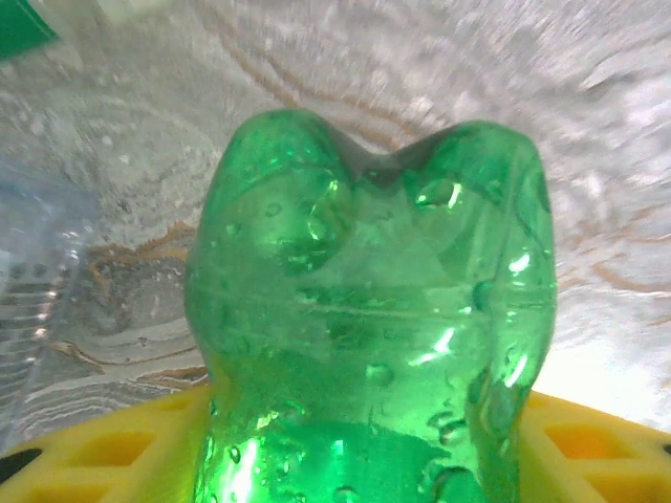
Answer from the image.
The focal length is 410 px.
Between the surface at column 134, row 108 and the surface at column 602, row 284, which is nearer the lens?
Answer: the surface at column 134, row 108
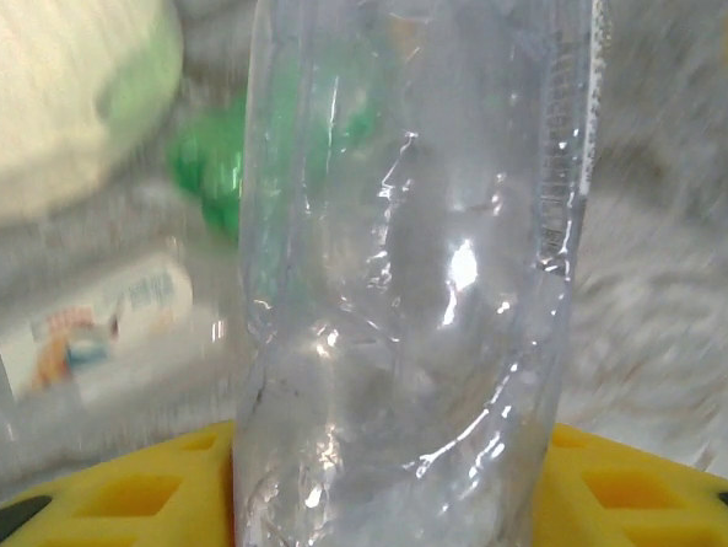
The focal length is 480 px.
Between the surface at column 127, row 245 and the surface at column 632, row 491, which is nearer the lens?
Answer: the surface at column 632, row 491
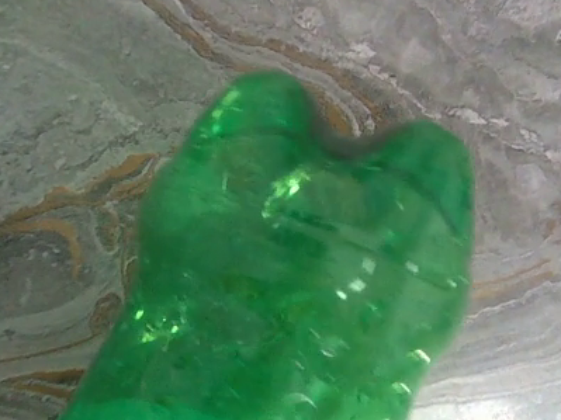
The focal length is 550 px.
Between the surface at column 33, row 184 and the green bottle seen at column 279, row 339, which is nearer the lens?
Answer: the green bottle seen at column 279, row 339
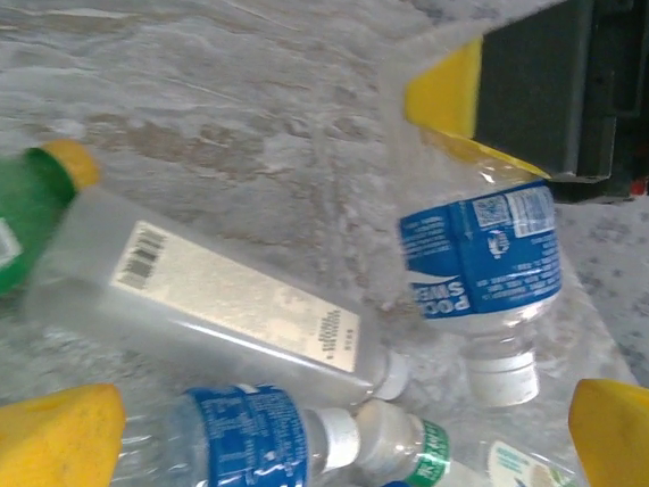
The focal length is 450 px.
Between the surface at column 125, row 139 and the held bottle seen at column 480, row 262, which is nearer the lens?
Answer: the held bottle seen at column 480, row 262
